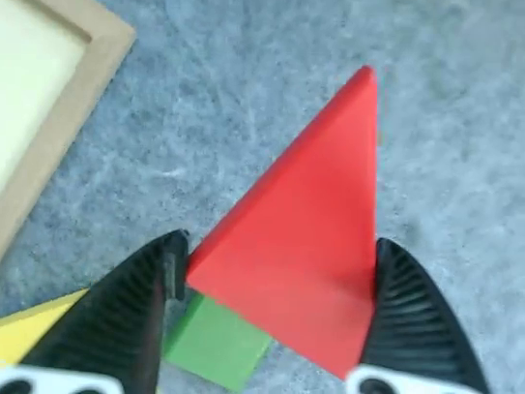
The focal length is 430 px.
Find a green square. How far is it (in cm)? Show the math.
Position in the image: (218, 341)
Edge pixels: (176, 322), (253, 368)
Span in the image = √((253 − 176)² + (368 − 322)²) = 90 px
Actual span ≈ 3.6 cm
Distance from the camera = focal length × actual span / span in the image = 430 × 3.6 / 90 = 17.2 cm
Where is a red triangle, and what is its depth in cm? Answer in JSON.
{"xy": [305, 238], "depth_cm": 10.5}
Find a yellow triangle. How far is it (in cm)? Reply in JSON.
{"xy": [5, 335], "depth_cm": 16.3}
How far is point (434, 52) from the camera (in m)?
0.162
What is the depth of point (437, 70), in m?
0.163
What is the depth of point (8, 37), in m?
0.143
